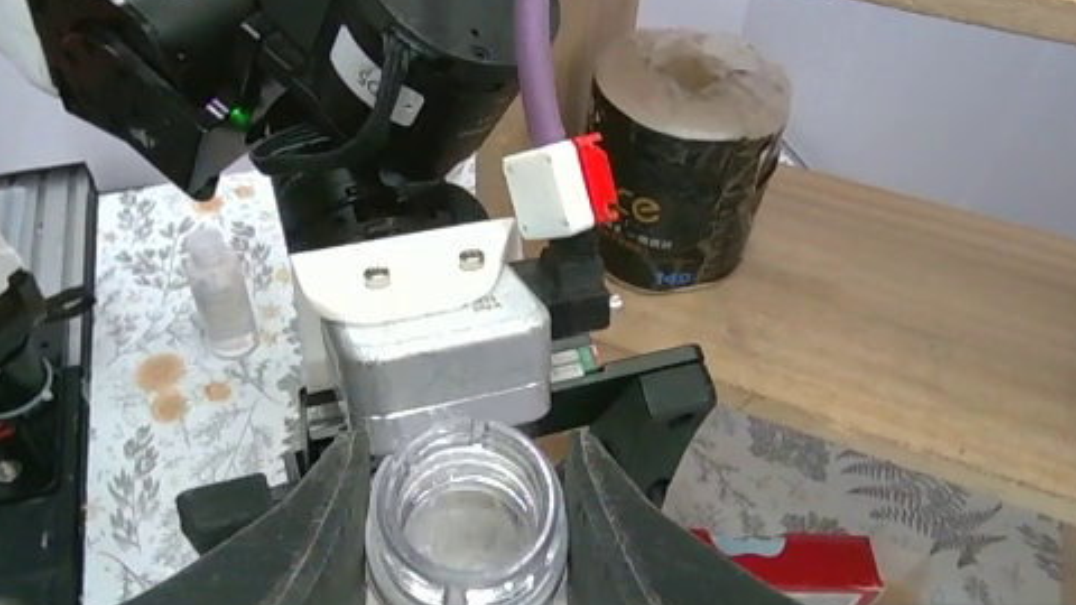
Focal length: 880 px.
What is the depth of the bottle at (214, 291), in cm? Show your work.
Physical size: about 4.1 cm
Edge pixels: (194, 297), (246, 284)
Apparent size = sqrt((246 - 194)^2 + (297 - 284)^2) = 54 px
Distance from the camera = focal length * physical size / apparent size = 880 * 4.1 / 54 = 66.8 cm
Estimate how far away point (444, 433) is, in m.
0.136
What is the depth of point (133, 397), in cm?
70.3
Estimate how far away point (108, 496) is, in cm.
64.0
